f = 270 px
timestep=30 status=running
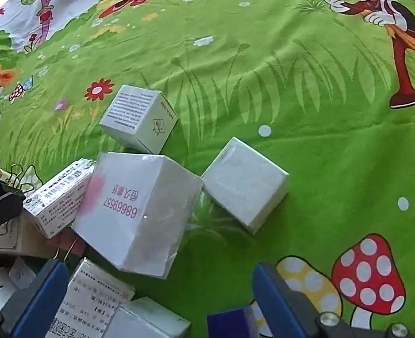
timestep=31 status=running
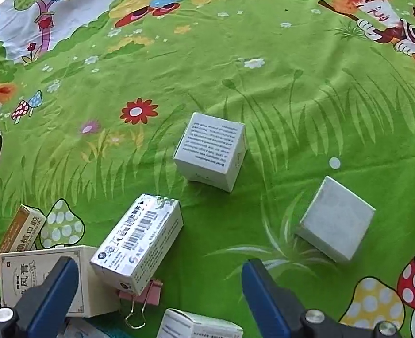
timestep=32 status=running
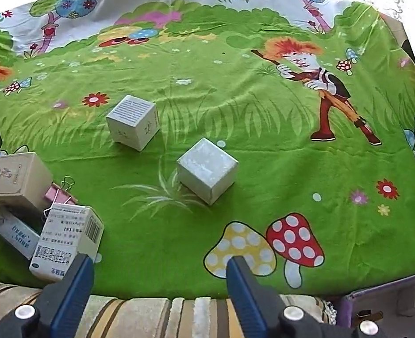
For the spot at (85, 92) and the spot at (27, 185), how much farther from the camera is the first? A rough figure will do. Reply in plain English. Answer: The gap is 6 inches.
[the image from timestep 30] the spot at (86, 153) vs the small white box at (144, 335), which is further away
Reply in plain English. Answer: Probably the spot at (86, 153).
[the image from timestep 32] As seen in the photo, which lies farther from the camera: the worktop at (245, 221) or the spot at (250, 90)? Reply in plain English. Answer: It's the spot at (250, 90).
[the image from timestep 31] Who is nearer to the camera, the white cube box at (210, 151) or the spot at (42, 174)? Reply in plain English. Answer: The white cube box at (210, 151) is in front.
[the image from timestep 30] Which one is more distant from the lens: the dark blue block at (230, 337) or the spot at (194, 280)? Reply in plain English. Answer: The spot at (194, 280).
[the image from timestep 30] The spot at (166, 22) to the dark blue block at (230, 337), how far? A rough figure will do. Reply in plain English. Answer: Roughly 13 inches in a straight line.
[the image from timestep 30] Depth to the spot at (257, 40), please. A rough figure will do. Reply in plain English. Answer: Somewhere near 10 inches.
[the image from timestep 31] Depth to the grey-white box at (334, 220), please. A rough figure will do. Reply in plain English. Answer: That's 6 inches.
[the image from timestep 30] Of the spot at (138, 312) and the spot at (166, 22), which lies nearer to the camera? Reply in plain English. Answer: Looks like the spot at (138, 312).
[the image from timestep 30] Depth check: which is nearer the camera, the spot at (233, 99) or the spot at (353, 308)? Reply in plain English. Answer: The spot at (353, 308).
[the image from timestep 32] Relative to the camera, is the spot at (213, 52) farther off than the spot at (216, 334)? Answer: Yes.
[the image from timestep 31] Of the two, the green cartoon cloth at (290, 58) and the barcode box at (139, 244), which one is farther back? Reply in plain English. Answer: The green cartoon cloth, by depth.
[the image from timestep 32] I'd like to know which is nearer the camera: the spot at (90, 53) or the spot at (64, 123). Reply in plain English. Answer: Closer: the spot at (64, 123)
